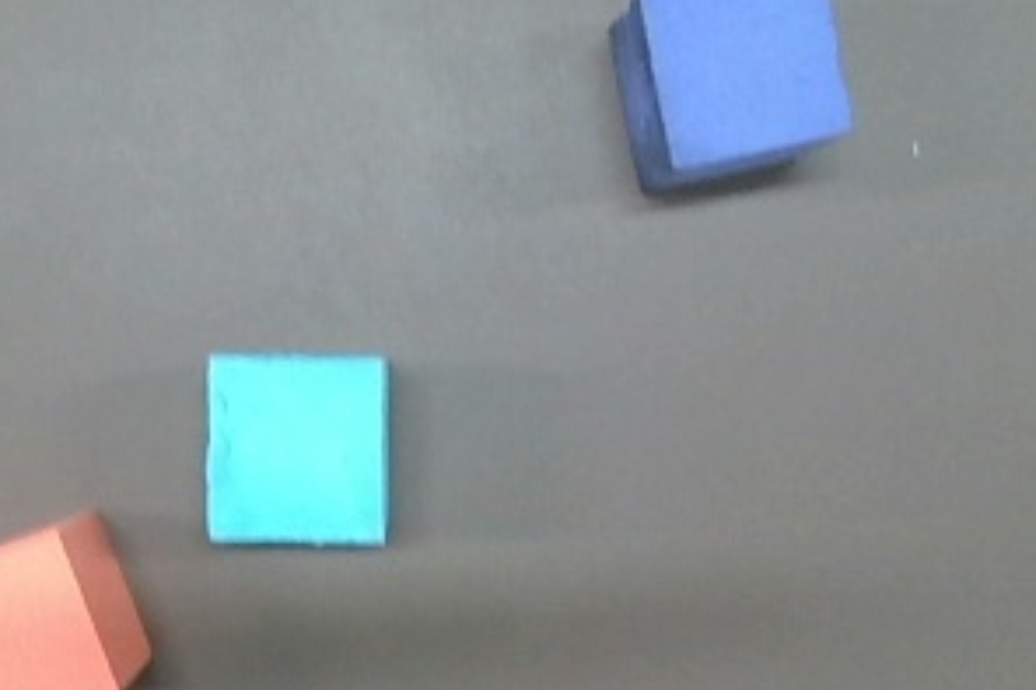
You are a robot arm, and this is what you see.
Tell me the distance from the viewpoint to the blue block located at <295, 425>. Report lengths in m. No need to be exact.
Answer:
It's 0.45 m away.
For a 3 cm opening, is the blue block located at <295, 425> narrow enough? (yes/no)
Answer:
No.
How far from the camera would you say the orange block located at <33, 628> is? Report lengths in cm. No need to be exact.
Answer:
Somewhere near 46 cm.
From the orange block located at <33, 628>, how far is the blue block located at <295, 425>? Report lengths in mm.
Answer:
They're about 112 mm apart.
